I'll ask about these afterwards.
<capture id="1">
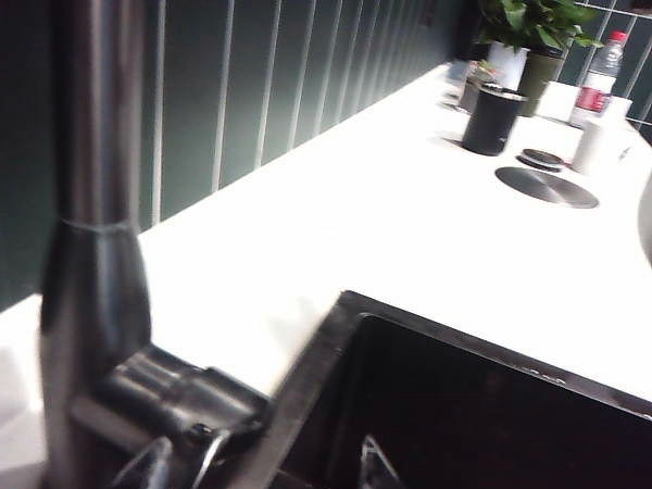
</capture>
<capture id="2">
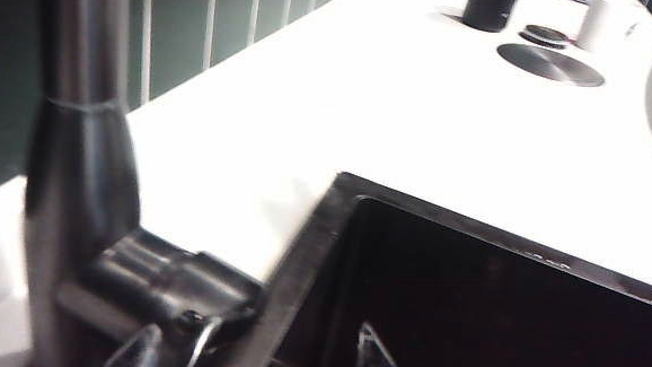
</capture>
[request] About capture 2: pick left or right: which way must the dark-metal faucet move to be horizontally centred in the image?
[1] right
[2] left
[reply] 1
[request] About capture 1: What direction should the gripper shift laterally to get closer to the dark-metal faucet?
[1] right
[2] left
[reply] 2
